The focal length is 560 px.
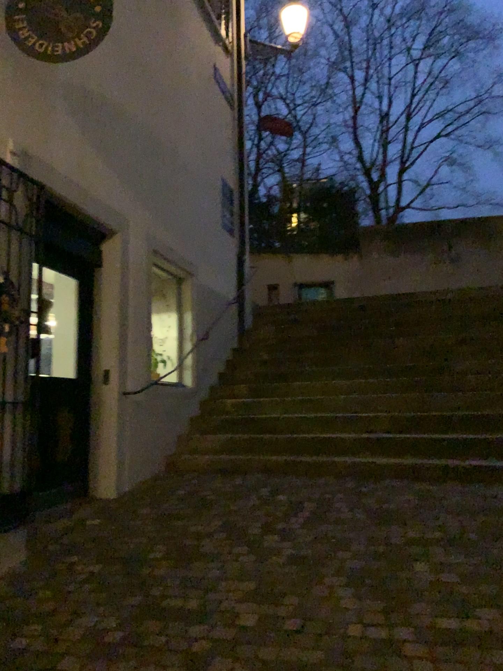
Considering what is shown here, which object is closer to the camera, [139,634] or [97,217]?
[139,634]

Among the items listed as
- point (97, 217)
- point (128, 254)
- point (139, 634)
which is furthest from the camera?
point (128, 254)

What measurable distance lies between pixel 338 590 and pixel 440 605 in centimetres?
44

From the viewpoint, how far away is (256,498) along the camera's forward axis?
398 centimetres

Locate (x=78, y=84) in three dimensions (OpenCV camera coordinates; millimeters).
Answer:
(-1230, -1748, 4000)

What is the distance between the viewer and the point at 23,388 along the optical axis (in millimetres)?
3213

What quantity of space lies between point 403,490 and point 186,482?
5.69 ft

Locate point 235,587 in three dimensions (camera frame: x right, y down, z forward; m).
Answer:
(-0.07, 1.22, 2.64)

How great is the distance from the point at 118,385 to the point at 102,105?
2193mm

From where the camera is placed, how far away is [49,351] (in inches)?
175

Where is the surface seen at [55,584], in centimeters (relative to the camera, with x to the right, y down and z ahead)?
(-98, 128, 280)

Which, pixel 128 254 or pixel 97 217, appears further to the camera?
pixel 128 254

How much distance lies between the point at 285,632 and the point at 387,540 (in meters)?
1.02

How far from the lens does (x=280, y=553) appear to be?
2982 mm

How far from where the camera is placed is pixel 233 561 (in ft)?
9.62

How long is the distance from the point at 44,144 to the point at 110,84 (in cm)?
129

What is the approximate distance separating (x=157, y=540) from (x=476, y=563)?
1.76 meters

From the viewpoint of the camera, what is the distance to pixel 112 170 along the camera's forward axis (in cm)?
444

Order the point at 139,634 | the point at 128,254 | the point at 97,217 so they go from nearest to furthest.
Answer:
the point at 139,634 < the point at 97,217 < the point at 128,254

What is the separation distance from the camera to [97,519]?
148 inches

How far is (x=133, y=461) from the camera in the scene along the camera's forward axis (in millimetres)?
4555

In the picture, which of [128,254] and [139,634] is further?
[128,254]

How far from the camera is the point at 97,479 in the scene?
4.29 meters
